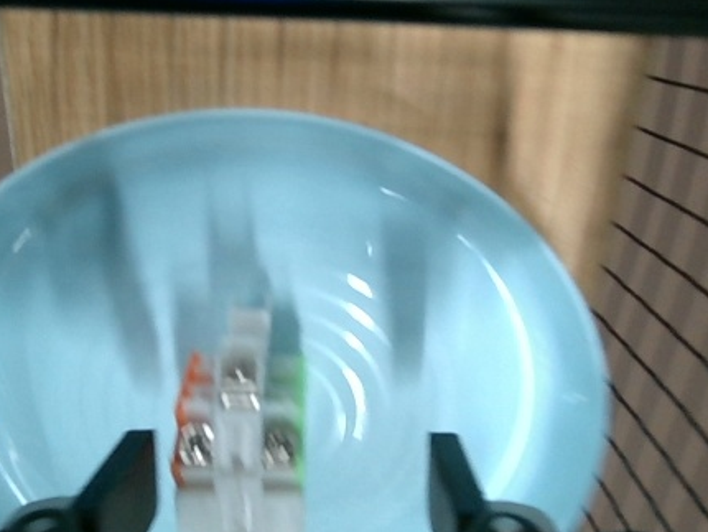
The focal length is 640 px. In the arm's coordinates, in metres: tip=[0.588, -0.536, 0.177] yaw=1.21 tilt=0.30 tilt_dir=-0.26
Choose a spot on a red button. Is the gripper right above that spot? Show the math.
Red button: at (241, 453)
Spot straight below the gripper: (291, 482)
Gap right in the picture ≈ -0.010 m
Gap up in the picture ≈ 0.016 m
Picture right, in the arm's axes = (cos(yaw), sin(yaw)) = (cos(1.21), sin(1.21)) = (0.353, 0.936)
Picture up, in the arm's axes = (-sin(yaw), cos(yaw)) = (-0.936, 0.353)
Move = gap right * picture right + gap up * picture up = -0.010 * (0.353, 0.936) + 0.016 * (-0.936, 0.353) = (-0.019, -0.004) m
Target = tip + move = (0.588, -0.536) + (-0.019, -0.004) = (0.569, -0.540) m
Length of the move = sqrt((-0.019)^2 + (-0.004)^2) = 0.019 m
Lined up (within 0.02 m)? 0.019 < 0.02, so yes
